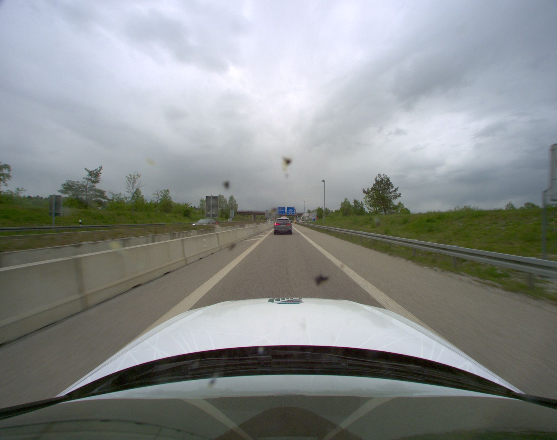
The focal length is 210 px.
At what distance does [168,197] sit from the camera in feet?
220

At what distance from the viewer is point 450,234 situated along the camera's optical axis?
12289mm

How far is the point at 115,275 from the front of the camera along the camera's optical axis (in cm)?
429

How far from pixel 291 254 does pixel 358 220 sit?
2501cm

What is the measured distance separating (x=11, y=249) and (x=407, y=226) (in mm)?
20926

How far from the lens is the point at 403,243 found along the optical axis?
8742mm

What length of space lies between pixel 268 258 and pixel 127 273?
184 inches

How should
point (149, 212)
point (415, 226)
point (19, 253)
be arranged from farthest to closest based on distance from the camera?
point (149, 212), point (415, 226), point (19, 253)

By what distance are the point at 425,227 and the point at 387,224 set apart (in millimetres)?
6499

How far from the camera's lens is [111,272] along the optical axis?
4.21m

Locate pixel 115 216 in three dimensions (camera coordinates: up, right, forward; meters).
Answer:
(0.42, -26.99, 33.74)

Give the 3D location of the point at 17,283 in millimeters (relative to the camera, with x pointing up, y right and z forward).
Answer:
(-843, -3519, 2769)

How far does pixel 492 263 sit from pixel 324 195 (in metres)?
45.4

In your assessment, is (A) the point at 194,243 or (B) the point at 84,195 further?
(B) the point at 84,195

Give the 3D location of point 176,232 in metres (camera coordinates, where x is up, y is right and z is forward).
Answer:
(-0.80, -6.16, 12.07)

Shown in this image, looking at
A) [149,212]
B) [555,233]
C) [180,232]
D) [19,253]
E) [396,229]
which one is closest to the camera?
[19,253]

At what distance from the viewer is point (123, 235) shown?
8.76 meters

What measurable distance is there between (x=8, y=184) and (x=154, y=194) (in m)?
20.9

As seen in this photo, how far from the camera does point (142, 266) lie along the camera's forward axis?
200 inches

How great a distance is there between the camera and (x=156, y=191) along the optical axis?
4582 cm

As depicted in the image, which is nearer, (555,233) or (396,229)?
(555,233)

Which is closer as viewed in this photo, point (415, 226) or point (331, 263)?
point (331, 263)

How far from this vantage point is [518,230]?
9972 mm
